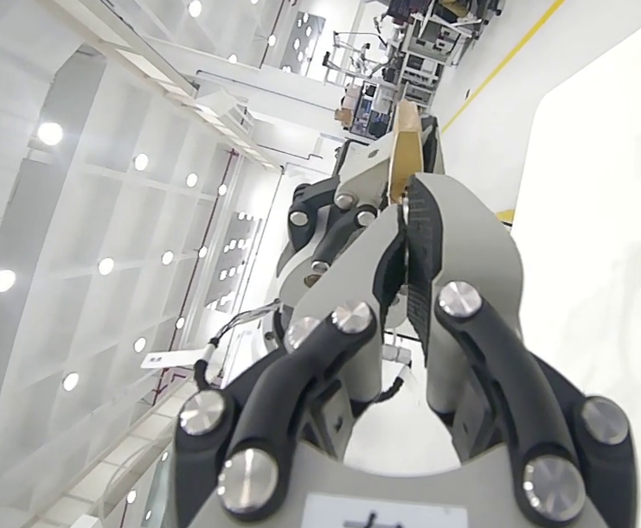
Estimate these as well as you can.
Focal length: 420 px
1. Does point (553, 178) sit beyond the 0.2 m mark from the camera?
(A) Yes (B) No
A
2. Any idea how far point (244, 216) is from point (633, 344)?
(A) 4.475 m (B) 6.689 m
B
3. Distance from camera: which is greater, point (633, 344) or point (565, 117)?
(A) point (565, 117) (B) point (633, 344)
A
